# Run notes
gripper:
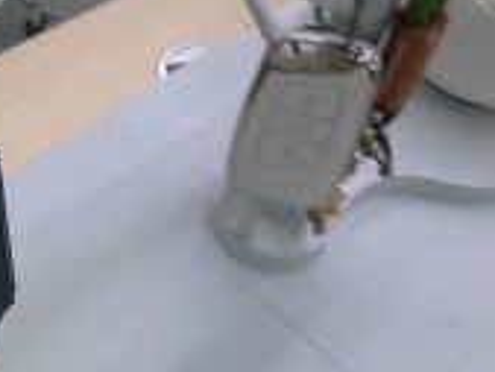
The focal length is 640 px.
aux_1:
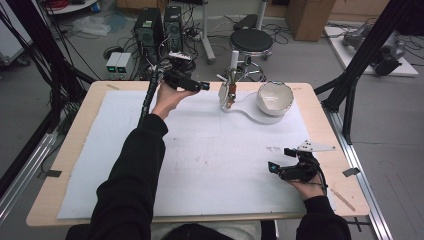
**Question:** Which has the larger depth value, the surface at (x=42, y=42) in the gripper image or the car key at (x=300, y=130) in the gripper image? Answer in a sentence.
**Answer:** Comparing the surface at (x=42, y=42) in the gripper image with the car key at (x=300, y=130) in the gripper image, the object at greater depth is the surface at (x=42, y=42) in the gripper image.

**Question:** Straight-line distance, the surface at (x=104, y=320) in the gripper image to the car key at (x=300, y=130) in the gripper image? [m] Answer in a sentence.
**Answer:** distance from the surface at (x=104, y=320) in the gripper image to the car key at (x=300, y=130) in the gripper image is roughly 0.116 m

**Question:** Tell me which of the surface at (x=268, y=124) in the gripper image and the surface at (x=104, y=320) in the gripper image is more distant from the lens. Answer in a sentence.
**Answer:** Of the surface at (x=268, y=124) in the gripper image and the surface at (x=104, y=320) in the gripper image, the one with the larger depth is the surface at (x=104, y=320) in the gripper image.

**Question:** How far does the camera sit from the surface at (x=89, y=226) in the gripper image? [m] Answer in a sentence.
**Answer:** Relative to the camera, the surface at (x=89, y=226) in the gripper image sits at a depth of 0.284 m.

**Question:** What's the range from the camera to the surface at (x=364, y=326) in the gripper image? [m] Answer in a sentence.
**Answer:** From the lens, the surface at (x=364, y=326) in the gripper image is about 0.283 m away.

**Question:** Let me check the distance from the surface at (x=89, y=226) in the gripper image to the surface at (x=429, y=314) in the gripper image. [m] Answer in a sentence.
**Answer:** Between the surface at (x=89, y=226) in the gripper image and the surface at (x=429, y=314) in the gripper image, the distance is 0.158 m.

